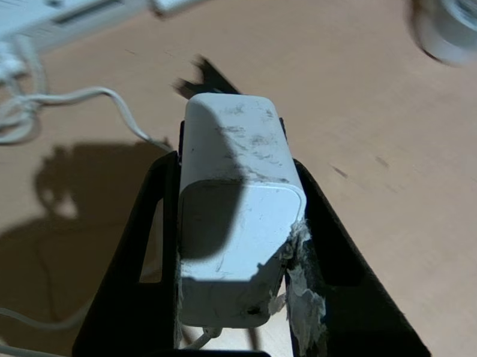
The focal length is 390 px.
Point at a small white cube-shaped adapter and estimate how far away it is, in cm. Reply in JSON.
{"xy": [241, 192], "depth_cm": 9.0}
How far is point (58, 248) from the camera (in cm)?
28.9
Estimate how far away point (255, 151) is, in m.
0.099
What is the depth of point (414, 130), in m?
0.327
